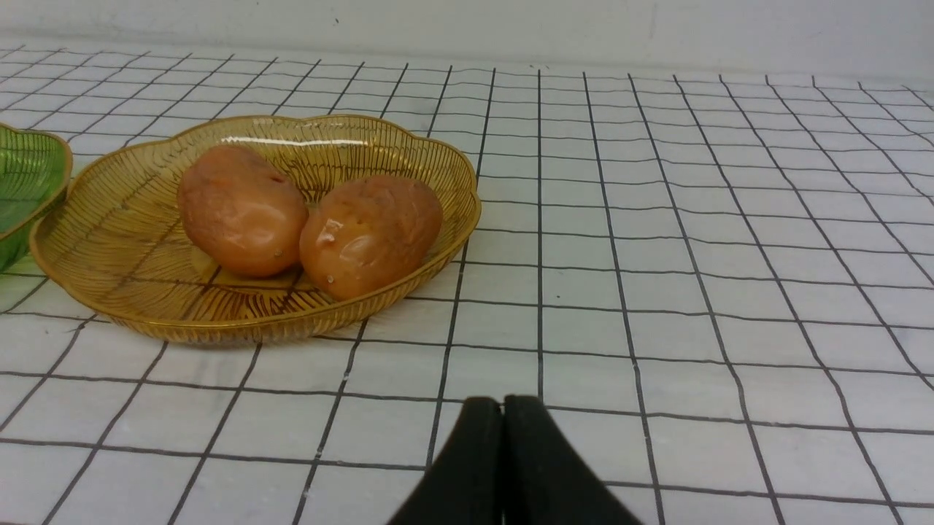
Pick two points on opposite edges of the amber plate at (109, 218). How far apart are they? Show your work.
Real size ≈ 24.0 cm
Edges: (31, 251), (481, 207)
Size in pixels = √((481 - 31)² + (251 - 207)²) = 452 px
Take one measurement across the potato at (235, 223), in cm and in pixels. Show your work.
Real size ≈ 6.2 cm
Edges: (209, 255), (279, 170)
Size in pixels = √((279 - 209)² + (255 - 170)²) = 110 px
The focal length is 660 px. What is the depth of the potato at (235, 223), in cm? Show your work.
Distance = focal length × real size / size in pixels = 660 × 6.2 / 110 = 37.2 cm
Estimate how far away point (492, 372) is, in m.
0.333
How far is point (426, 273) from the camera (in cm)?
34.8
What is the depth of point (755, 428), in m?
0.308
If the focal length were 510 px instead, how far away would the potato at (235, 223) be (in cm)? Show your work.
Distance = focal length × real size / size in pixels = 510 × 6.2 / 110 = 28.7 cm
